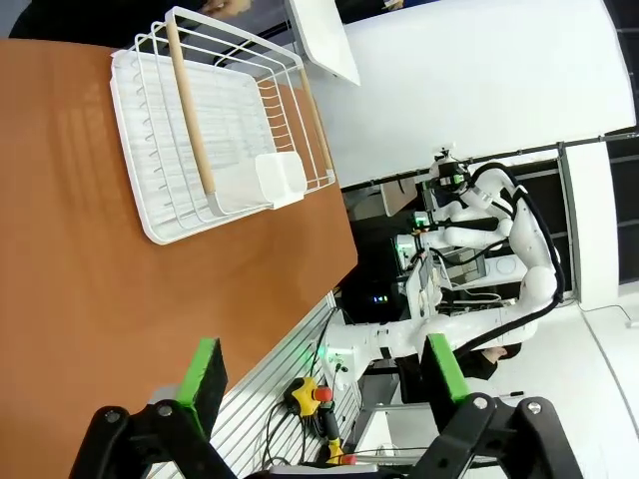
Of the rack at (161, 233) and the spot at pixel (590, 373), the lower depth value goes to the rack at (161, 233).
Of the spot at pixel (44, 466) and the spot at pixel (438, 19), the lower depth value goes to the spot at pixel (44, 466).
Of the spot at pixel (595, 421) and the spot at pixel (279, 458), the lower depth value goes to the spot at pixel (279, 458).
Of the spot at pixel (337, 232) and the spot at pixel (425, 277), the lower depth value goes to the spot at pixel (337, 232).
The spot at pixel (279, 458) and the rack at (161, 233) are 0.61 m apart.
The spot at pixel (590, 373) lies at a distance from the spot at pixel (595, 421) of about 0.64 m.
